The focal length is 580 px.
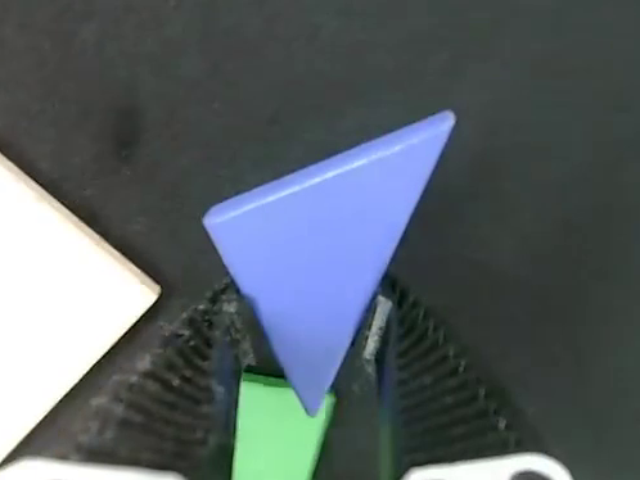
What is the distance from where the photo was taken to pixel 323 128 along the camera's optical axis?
0.622 feet

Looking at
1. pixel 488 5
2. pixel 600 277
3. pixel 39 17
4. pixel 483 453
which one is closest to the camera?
pixel 483 453

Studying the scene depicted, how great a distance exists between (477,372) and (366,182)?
1.56 inches

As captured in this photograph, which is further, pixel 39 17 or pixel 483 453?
pixel 39 17

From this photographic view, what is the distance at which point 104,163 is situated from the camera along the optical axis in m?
0.18

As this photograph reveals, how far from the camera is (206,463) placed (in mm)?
83

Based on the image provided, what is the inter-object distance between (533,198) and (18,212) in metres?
0.17

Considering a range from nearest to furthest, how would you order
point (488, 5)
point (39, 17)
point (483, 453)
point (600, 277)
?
1. point (483, 453)
2. point (39, 17)
3. point (488, 5)
4. point (600, 277)

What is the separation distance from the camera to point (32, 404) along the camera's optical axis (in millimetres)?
186

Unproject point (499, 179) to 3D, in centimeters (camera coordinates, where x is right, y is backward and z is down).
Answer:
(6.5, -20.8, -2.2)

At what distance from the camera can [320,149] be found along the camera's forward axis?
19.1 cm

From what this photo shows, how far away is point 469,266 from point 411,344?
11.2cm

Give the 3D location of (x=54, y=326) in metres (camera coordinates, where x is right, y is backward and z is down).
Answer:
(-0.081, -0.183, 0.026)

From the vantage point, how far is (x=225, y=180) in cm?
18.6

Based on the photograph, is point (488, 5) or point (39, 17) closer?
point (39, 17)

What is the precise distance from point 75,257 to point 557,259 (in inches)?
6.66

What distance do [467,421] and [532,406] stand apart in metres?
0.16

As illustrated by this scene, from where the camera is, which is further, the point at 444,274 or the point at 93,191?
the point at 444,274

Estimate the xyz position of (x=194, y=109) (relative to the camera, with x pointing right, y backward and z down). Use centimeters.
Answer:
(-3.8, -17.9, -4.0)

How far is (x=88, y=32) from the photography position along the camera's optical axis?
0.552 ft

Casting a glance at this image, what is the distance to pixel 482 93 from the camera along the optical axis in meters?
0.20

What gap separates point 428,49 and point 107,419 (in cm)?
15.3

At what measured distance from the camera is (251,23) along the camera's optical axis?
178 millimetres
